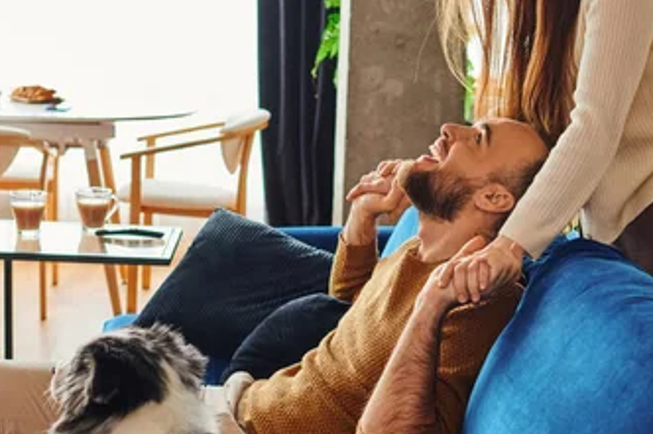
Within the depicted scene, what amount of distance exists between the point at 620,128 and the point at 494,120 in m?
0.30

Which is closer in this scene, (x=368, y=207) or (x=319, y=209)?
(x=368, y=207)

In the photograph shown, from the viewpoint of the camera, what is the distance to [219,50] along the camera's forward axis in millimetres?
6120

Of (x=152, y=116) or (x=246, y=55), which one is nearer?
(x=152, y=116)

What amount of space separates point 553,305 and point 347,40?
2676mm

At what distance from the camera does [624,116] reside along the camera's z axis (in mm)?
2002

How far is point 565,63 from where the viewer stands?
2.20 m

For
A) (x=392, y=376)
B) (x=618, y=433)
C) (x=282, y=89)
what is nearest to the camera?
(x=618, y=433)

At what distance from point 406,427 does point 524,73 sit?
71 cm

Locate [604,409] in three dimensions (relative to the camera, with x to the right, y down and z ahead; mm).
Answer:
(329, 228, 1512)

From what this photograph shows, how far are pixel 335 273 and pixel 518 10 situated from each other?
30.8 inches

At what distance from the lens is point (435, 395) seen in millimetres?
1986

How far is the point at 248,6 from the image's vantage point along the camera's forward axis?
6094mm

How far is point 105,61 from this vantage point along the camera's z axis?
607cm

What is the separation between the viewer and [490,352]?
1975 millimetres

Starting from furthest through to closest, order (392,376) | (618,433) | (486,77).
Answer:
(486,77) → (392,376) → (618,433)

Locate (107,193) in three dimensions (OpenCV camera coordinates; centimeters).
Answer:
(-52, -6, 314)

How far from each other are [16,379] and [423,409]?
2.82 feet

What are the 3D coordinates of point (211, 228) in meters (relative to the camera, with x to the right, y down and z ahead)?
(-0.29, 0.03, 3.29)

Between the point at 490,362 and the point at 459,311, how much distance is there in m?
0.13

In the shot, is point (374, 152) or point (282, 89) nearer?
point (374, 152)

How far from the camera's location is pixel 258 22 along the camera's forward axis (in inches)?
235

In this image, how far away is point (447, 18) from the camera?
7.85ft
